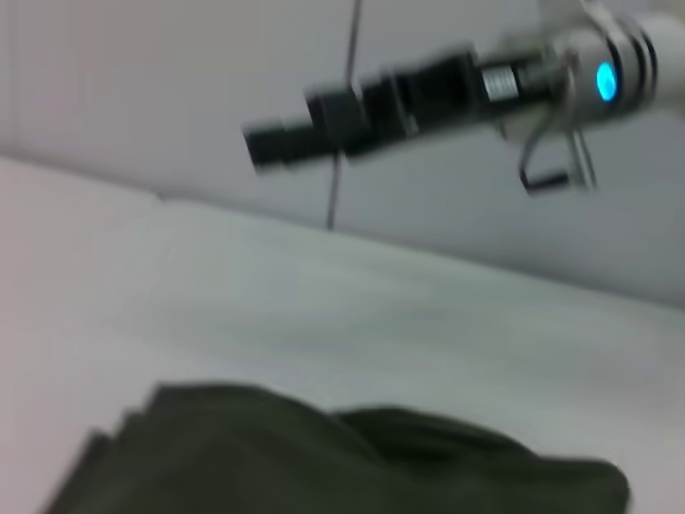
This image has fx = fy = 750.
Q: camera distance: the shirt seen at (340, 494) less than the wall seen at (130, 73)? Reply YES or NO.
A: YES
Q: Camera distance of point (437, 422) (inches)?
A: 17.1 in
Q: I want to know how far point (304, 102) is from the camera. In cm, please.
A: 75.9 cm
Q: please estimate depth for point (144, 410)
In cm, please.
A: 42.6 cm
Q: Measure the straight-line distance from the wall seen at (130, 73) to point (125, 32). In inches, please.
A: 1.6 in
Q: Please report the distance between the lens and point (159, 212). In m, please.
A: 0.806 m
